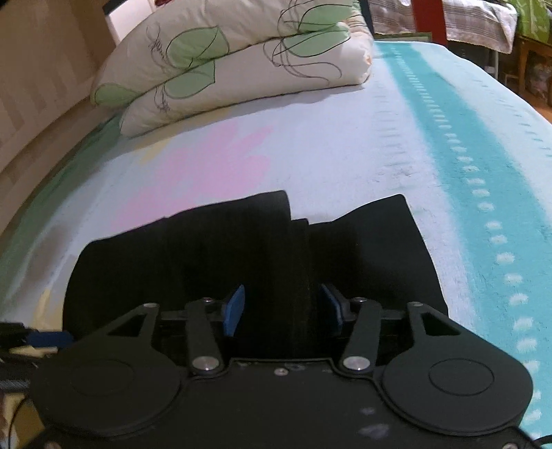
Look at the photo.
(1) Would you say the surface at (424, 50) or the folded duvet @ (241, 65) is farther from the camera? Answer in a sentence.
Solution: The surface at (424, 50) is more distant.
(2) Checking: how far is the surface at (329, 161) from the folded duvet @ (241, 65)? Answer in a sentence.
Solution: It's about 31.4 cm.
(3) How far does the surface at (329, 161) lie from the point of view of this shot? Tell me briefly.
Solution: Somewhere near 27.0 cm.
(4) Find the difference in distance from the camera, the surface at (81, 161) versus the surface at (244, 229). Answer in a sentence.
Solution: The surface at (81, 161) sits 52.6 cm further back.
